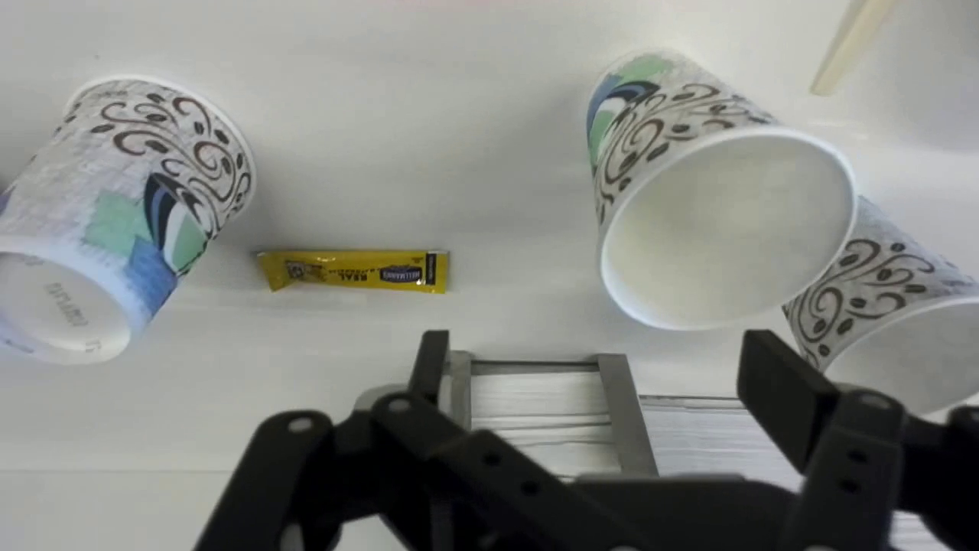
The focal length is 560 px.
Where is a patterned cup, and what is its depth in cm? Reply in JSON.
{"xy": [120, 201], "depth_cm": 21.8}
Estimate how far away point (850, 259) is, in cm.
26.2
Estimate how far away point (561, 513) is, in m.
0.077
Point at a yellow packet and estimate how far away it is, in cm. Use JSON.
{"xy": [402, 270], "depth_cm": 34.1}
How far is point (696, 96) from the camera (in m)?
0.205
